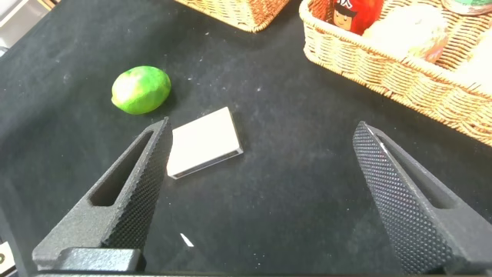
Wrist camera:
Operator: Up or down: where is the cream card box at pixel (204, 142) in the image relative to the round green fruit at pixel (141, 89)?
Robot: Down.
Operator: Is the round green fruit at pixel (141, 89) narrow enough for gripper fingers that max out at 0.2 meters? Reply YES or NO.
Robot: YES.
